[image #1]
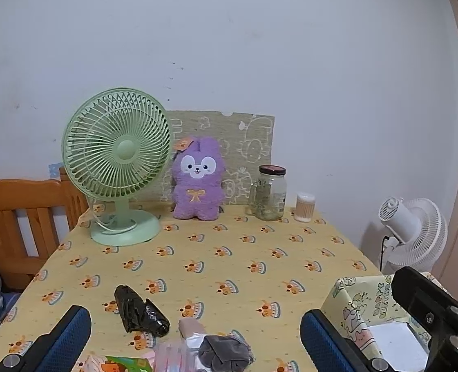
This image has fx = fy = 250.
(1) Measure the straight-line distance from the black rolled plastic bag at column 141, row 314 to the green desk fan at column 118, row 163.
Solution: 10.4 in
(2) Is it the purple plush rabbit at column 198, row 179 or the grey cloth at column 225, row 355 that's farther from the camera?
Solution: the purple plush rabbit
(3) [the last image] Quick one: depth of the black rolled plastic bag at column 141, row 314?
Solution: 10.1 in
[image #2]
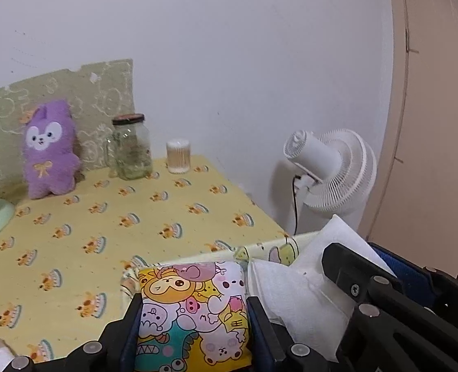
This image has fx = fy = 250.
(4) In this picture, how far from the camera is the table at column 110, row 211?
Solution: 16.0 in
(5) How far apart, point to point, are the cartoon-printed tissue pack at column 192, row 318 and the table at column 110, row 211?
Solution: 14.7 in
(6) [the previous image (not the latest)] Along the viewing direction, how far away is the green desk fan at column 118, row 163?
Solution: 16.2 in
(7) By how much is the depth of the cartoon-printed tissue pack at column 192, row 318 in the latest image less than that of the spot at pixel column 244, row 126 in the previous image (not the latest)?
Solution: 25.0 in
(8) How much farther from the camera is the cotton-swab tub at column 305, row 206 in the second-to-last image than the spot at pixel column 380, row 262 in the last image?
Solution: 22.6 in
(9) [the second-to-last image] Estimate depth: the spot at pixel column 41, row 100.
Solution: 22.9 in
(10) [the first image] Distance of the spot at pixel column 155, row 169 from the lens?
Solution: 19.4 in
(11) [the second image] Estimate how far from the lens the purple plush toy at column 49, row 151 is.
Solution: 17.0 in
